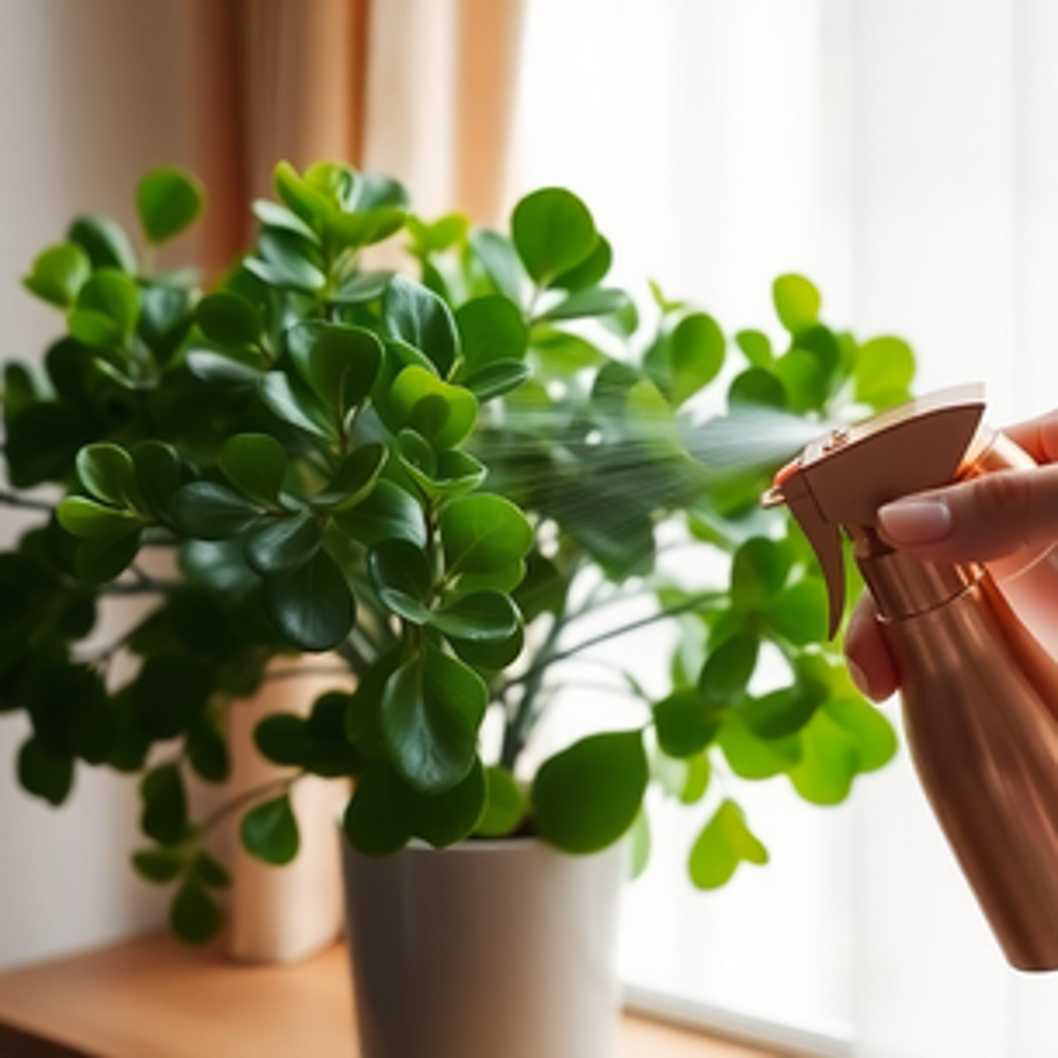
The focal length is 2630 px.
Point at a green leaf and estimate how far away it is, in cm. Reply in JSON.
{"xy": [431, 723], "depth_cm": 92.2}
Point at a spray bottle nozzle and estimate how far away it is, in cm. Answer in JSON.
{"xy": [875, 473], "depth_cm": 83.7}
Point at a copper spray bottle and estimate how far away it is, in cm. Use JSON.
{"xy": [986, 709], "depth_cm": 83.8}
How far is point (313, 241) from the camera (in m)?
1.064
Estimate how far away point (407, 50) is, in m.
1.362
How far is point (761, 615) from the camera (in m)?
1.076
